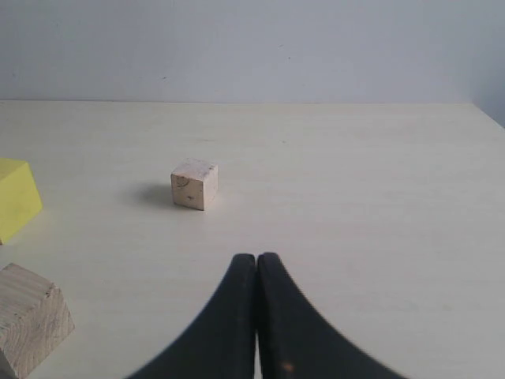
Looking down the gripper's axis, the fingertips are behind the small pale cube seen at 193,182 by 28.9 cm.
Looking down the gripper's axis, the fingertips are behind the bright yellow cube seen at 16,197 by 26.3 cm.
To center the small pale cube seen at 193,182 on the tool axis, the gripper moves 6.1 cm to the left and 8.2 cm down.
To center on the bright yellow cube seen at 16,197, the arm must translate left.
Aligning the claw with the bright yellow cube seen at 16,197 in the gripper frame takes 23.4 cm to the left and 8.5 cm down.
